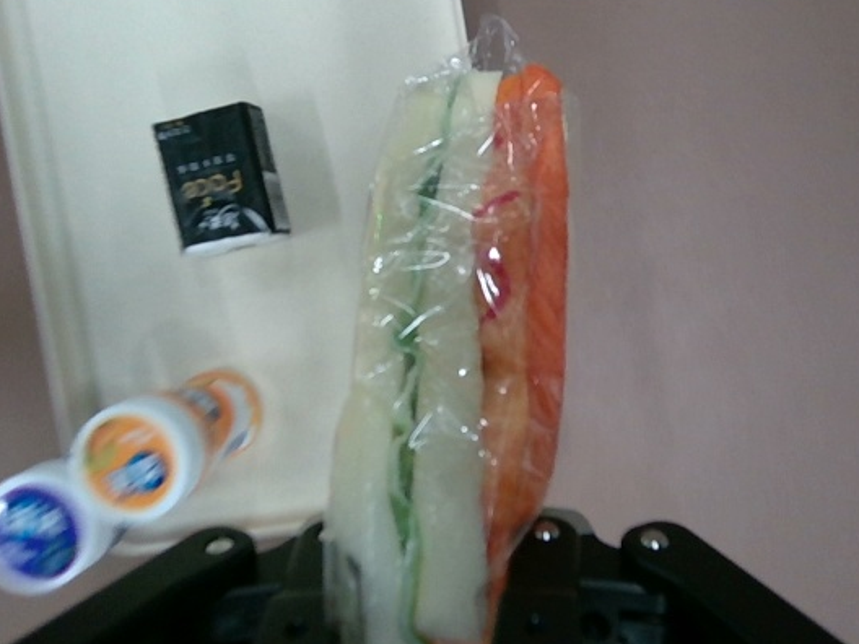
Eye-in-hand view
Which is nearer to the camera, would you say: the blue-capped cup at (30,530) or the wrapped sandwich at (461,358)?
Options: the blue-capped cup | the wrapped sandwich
the wrapped sandwich
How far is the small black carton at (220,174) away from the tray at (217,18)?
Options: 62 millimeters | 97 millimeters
97 millimeters
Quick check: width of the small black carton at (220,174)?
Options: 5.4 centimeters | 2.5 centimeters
5.4 centimeters
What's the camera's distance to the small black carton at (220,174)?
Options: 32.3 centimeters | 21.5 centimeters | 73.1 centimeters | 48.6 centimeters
32.3 centimeters
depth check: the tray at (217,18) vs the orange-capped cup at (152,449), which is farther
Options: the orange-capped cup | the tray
the tray
